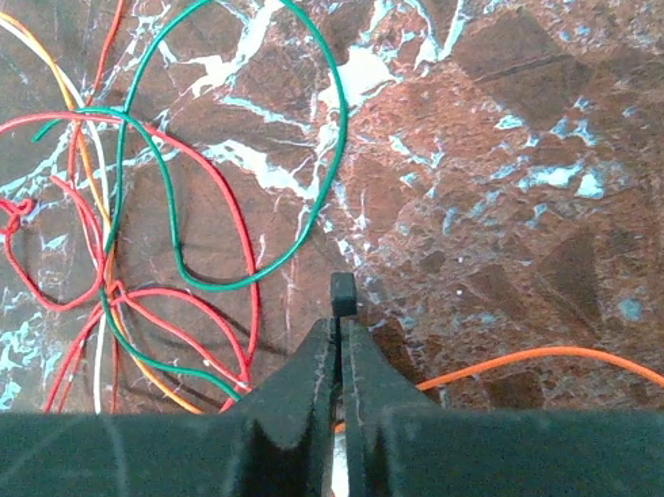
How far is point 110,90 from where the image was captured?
0.647 feet

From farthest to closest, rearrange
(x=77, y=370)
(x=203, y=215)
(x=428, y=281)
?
1. (x=77, y=370)
2. (x=203, y=215)
3. (x=428, y=281)

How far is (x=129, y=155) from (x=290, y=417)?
0.14 m

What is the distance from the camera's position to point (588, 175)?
0.12m

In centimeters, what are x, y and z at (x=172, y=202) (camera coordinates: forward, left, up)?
(17.7, 5.3, 1.5)

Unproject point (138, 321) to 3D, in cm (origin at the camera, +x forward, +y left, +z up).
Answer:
(19.1, 6.9, -2.6)

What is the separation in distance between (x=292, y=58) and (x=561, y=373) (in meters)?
0.12

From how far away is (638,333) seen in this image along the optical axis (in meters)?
0.12

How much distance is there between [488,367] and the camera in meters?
0.13

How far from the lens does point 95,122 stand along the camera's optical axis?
0.660 ft

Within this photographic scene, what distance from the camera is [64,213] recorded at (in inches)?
8.27

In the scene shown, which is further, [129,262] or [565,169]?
[129,262]

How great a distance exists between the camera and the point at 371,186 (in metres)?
0.15

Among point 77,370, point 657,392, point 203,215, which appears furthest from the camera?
point 77,370

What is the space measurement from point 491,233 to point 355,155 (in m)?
0.04

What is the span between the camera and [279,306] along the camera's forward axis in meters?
0.16

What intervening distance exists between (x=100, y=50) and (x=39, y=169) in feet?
0.18

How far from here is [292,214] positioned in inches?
6.33

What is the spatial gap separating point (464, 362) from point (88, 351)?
14.5 cm

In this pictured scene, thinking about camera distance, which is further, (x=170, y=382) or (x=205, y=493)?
(x=170, y=382)

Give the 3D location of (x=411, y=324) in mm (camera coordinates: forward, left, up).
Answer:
(143, -21, -21)

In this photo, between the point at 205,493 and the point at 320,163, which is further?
the point at 320,163

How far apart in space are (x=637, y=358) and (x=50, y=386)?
0.21 metres
